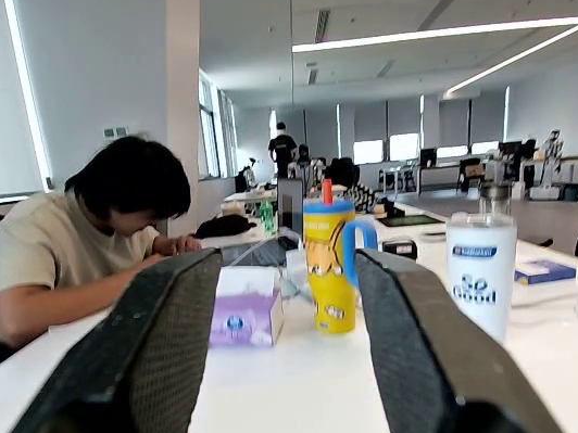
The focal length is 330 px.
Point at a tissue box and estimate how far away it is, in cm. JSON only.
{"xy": [249, 319], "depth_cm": 50.2}
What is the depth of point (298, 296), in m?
0.69
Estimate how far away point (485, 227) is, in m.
0.42
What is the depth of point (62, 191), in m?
0.83
